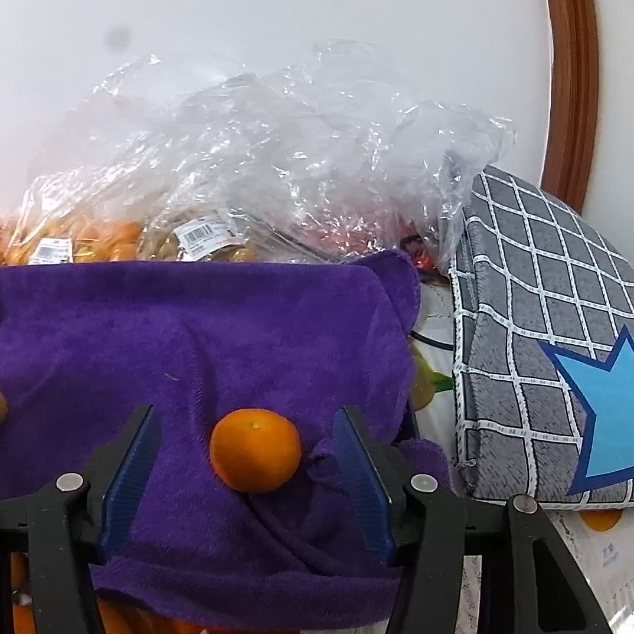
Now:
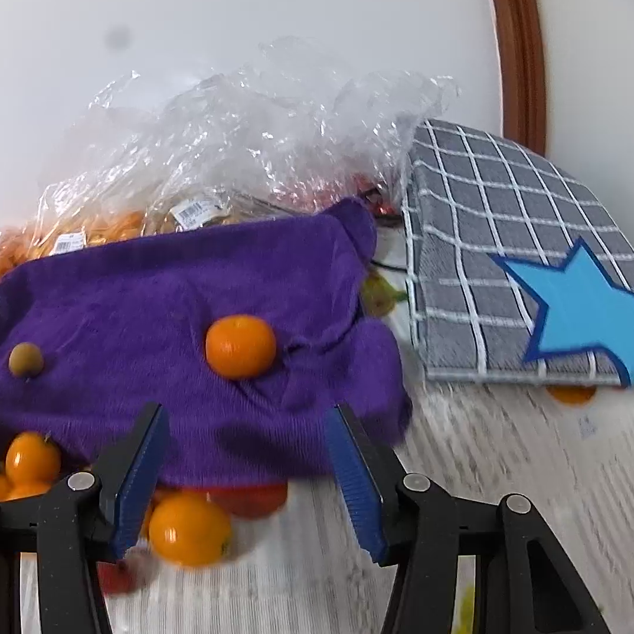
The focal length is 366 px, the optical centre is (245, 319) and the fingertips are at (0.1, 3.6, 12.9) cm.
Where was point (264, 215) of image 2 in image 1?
[287, 254]
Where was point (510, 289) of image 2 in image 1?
[561, 392]
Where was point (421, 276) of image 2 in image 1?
[472, 368]
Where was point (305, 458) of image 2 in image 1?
[324, 614]
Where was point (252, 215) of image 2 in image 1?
[271, 251]
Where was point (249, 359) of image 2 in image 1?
[265, 469]
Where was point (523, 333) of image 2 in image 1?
[572, 454]
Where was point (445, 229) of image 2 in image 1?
[500, 308]
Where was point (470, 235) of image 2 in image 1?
[522, 317]
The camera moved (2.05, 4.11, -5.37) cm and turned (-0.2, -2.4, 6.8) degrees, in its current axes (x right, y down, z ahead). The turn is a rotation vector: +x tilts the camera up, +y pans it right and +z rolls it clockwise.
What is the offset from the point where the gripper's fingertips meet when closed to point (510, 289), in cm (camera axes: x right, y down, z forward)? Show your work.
In image 1: (561, 392)
Lens distortion: too large to triangulate
Depth ≈ 20.2 cm
Right of the camera ≈ 18.2 cm
Down from the camera ≈ -2.0 cm
From the fingertips = (right, down, depth) − fingertips = (18.2, -2.0, 20.2) − (0.1, 3.6, 12.9) = (18.1, -5.6, 7.3) cm
Between the fingers? no
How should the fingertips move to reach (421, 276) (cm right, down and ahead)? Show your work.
In image 1: (472, 368)
Lens distortion: too large to triangulate
Depth ≈ 23.1 cm
Right of the camera ≈ 12.2 cm
Down from the camera ≈ -2.9 cm
From the fingertips = (right, down, depth) − fingertips = (12.2, -2.9, 23.1) − (0.1, 3.6, 12.9) = (12.1, -6.5, 10.2) cm
Between the fingers? no
